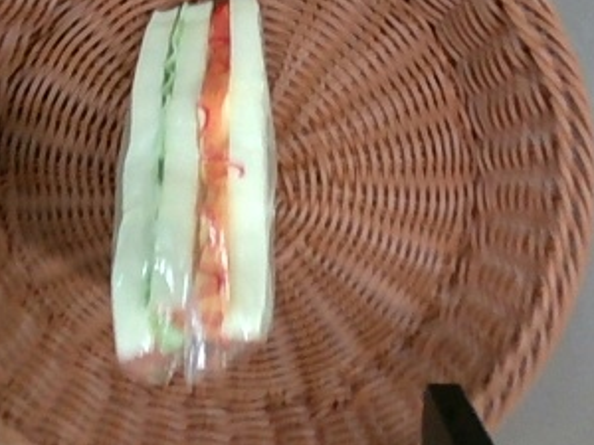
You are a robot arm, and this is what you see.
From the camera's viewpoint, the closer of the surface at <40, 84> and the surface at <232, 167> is the surface at <232, 167>.
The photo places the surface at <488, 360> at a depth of 333 millimetres.
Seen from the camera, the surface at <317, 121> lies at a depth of 336 millimetres.
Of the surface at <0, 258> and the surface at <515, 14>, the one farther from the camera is the surface at <0, 258>.
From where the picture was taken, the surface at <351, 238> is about 350 millimetres away.
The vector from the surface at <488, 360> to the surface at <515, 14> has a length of 145 millimetres.
